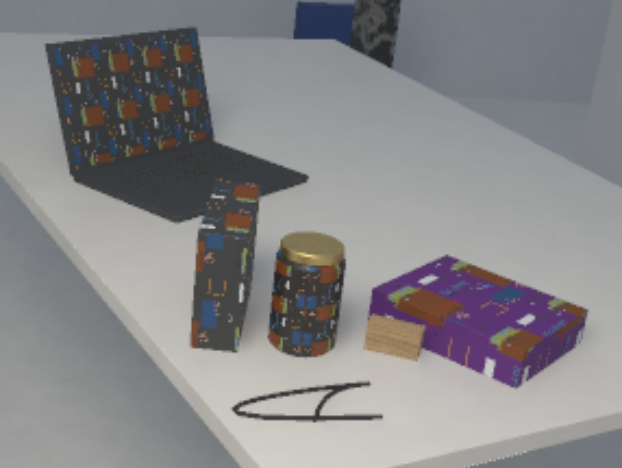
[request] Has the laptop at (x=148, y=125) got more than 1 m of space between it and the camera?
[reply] yes
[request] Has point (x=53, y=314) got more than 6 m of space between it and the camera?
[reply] no
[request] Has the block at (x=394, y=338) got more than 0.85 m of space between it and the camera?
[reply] yes
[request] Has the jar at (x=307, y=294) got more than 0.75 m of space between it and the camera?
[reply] yes
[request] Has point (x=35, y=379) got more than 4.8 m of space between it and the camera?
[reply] no
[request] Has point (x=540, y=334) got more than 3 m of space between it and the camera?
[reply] no
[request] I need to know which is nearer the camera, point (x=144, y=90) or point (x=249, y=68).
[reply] point (x=144, y=90)
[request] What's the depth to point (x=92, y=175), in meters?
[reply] 1.93 m
